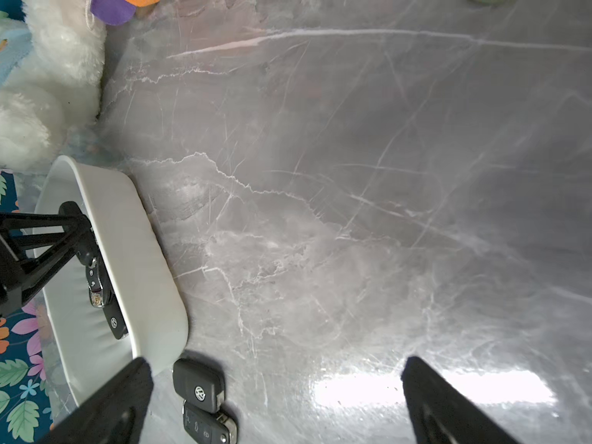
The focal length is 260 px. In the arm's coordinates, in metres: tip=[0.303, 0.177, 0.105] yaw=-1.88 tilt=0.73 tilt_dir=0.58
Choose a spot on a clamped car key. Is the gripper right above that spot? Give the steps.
Clamped car key: pixel (213, 429)
Going straight down, the gripper lands at: (350, 301)
Offset right in the image ≈ -0.116 m
Offset up in the image ≈ -0.125 m
Image right, in the arm's axes = (cos(yaw), sin(yaw)) = (cos(-1.88), sin(-1.88)) = (-0.304, -0.953)
Image up, in the arm's axes = (-sin(yaw), cos(yaw)) = (0.953, -0.304)
Move = offset right * image right + offset up * image up = -0.116 * (-0.304, -0.953) + (-0.125) * (0.953, -0.304) = (-0.084, 0.149) m
Goal = tip + move = (0.303, 0.177) + (-0.084, 0.149) = (0.219, 0.326) m
Distance to move = sqrt((-0.084)^2 + 0.149^2) = 0.171 m
Lined up (within 0.02 m)? 0.171 >= 0.02, so no
